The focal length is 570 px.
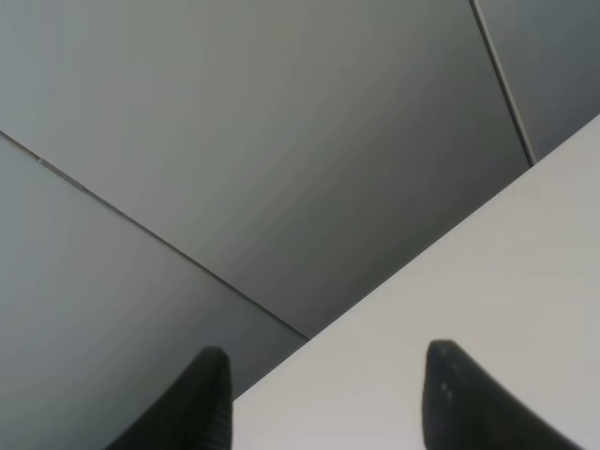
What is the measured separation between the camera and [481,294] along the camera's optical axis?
53.4cm

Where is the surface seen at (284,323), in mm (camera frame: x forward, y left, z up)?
(796, 21, -143)

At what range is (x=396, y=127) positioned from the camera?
0.659 metres

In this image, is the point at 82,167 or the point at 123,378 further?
the point at 123,378

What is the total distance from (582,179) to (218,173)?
35.4 centimetres

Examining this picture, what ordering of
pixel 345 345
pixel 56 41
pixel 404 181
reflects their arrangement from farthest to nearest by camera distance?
1. pixel 404 181
2. pixel 345 345
3. pixel 56 41

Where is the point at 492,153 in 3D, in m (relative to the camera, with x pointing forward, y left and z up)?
(0.752, -0.253, 0.090)

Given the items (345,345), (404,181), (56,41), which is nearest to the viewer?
(56,41)

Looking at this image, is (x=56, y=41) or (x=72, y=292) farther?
(x=72, y=292)

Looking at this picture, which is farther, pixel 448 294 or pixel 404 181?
pixel 404 181

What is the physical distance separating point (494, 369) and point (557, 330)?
0.061 m

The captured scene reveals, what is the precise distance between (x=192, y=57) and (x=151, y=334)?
349 millimetres

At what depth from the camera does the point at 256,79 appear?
549 millimetres

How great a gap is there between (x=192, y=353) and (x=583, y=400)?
0.469 metres

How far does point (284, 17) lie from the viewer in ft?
1.719

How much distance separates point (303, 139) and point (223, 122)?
0.312 feet

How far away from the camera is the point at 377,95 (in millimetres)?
621

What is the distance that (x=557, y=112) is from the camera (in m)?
0.749

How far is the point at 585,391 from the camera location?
449mm

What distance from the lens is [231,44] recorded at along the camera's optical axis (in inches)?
20.42

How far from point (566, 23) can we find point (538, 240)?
0.289 meters

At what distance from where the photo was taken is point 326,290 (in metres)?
0.785

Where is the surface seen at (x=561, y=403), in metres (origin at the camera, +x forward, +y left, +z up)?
(0.454, -0.206, -0.143)
